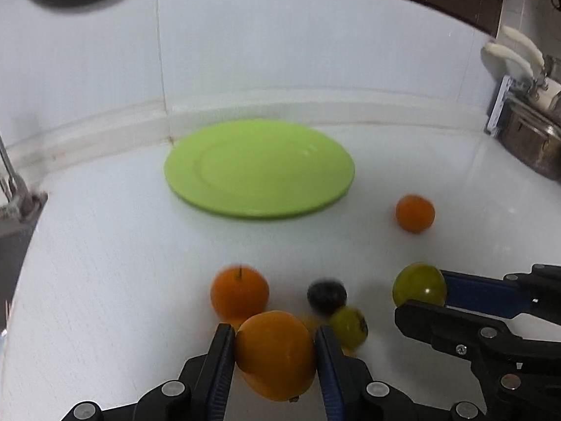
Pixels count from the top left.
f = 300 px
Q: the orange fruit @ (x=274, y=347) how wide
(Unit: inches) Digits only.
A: 1.2
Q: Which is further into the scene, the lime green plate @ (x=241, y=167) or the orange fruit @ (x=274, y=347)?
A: lime green plate
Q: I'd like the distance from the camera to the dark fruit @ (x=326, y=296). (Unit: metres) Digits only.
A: 0.202
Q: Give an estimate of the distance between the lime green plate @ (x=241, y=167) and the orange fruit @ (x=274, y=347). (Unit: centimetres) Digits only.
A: 27.5
